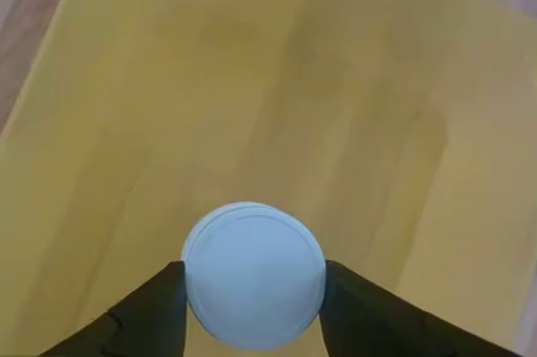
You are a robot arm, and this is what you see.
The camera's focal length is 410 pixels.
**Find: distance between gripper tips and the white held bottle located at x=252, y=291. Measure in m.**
0.009 m.

